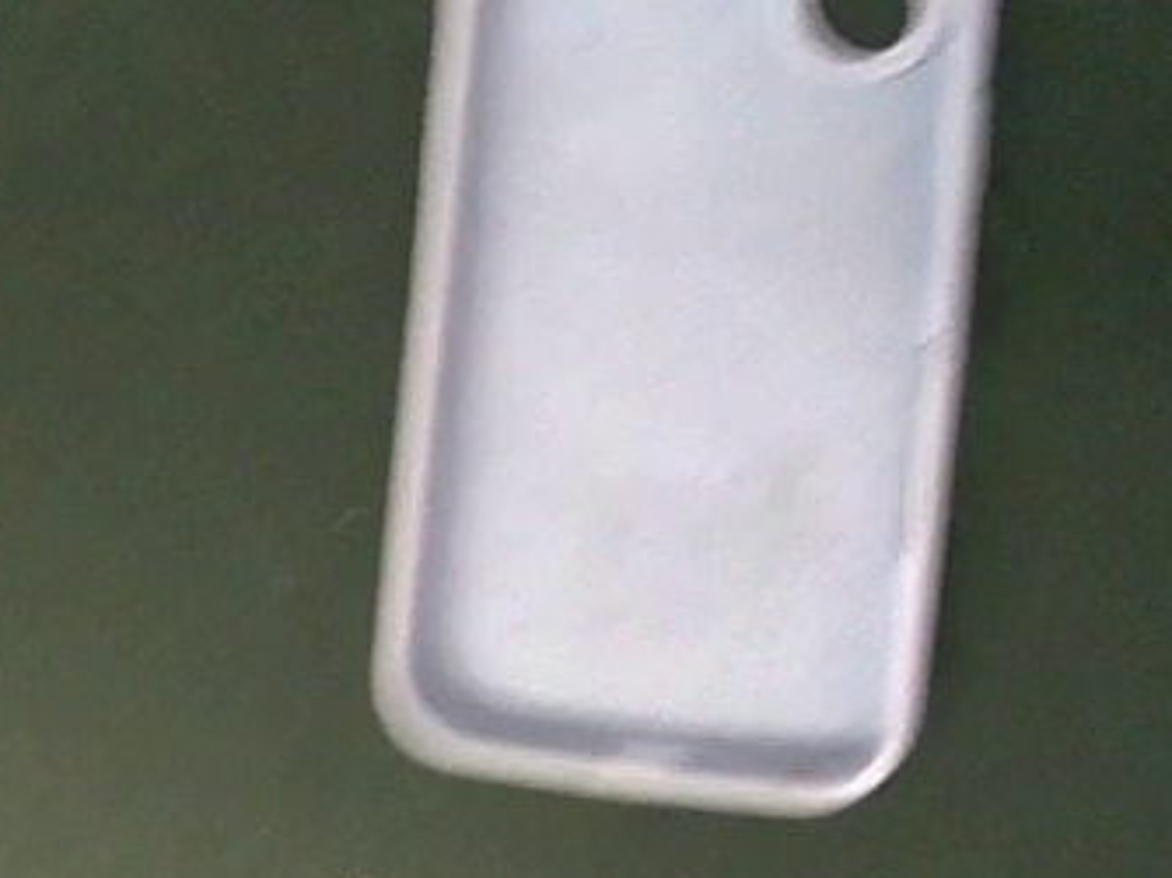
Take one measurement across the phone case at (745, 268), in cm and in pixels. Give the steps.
Actual size ≈ 8.1 cm
Opposite edges: (418, 236), (968, 291)
Size in pixels = √((968 − 418)² + (291 − 236)²) = 553 px
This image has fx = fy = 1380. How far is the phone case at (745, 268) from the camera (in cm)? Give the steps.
Distance from the camera = focal length × actual size ÷ size in pixels = 1380 × 8.1 ÷ 553 = 20.2 cm
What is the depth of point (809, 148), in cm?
20.0
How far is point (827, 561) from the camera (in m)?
0.198
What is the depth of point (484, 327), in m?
0.209
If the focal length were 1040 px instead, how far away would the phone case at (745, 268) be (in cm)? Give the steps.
Distance from the camera = focal length × actual size ÷ size in pixels = 1040 × 8.1 ÷ 553 = 15.2 cm
